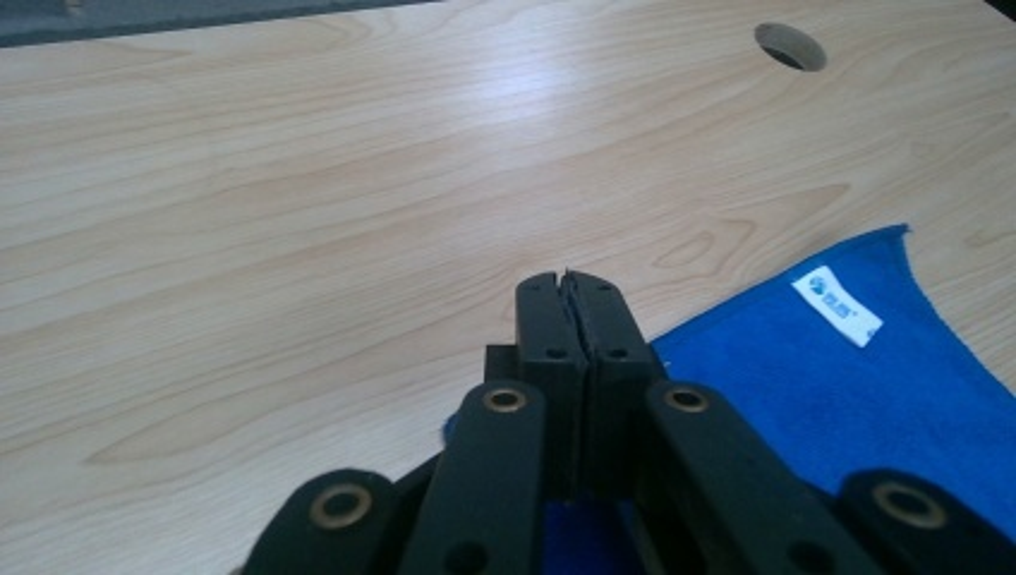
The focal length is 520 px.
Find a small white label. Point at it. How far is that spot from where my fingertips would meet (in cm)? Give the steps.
Where the fingertips would meet: pixel (553, 322), depth: about 11.4 cm
Small white label: pixel (856, 322), depth: about 21.3 cm
Ahead = object depth - fingertip depth = 21.3 - 11.4 = 9.9 cm
Right of the fingertips: about 13.4 cm
Down from the fingertips: about 0.7 cm
Total distance = sqrt(ahead^2 + right^2 + down^2) = sqrt(9.9^2 + 13.4^2 + 0.7^2) = 16.7 cm
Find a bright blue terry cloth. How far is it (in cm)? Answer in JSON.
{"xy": [894, 403], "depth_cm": 19.6}
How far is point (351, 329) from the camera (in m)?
0.17
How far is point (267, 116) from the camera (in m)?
0.21
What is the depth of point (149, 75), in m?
0.21
